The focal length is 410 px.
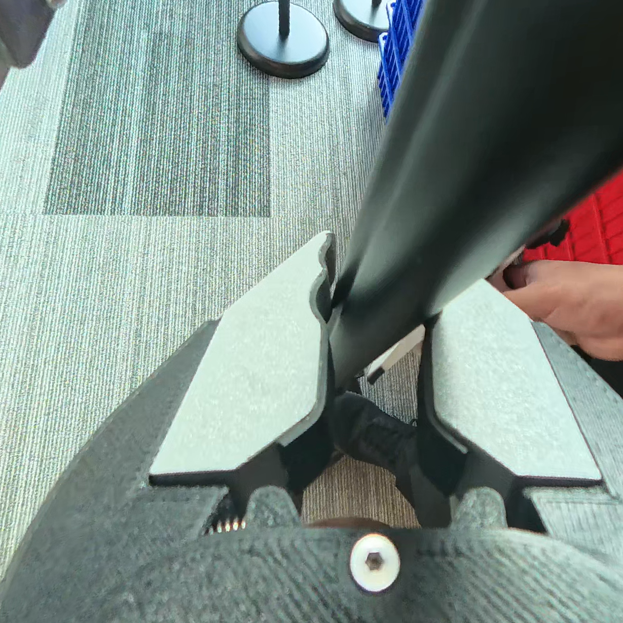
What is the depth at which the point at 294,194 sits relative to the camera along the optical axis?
3.242ft

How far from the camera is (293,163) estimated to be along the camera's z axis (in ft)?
3.31

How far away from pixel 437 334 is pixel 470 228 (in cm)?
4.1

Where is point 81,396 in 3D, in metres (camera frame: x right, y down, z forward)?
(-0.413, 0.150, 0.867)

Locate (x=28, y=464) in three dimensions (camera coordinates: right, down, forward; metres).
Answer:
(-0.477, 0.258, 0.838)

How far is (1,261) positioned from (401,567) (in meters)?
1.07

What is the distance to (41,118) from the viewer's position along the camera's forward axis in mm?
1000

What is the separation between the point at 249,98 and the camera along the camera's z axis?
1046 millimetres

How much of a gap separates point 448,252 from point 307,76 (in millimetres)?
1187

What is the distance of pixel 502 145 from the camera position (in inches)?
1.68

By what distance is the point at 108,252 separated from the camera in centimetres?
93.5

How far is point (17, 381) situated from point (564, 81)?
100.8 centimetres

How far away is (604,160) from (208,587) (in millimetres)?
67

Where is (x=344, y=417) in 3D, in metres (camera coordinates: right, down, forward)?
(0.074, 0.195, 0.787)

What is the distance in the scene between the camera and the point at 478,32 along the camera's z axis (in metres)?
0.04

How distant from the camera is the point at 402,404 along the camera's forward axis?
34.71 inches

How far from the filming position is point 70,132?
99.7cm
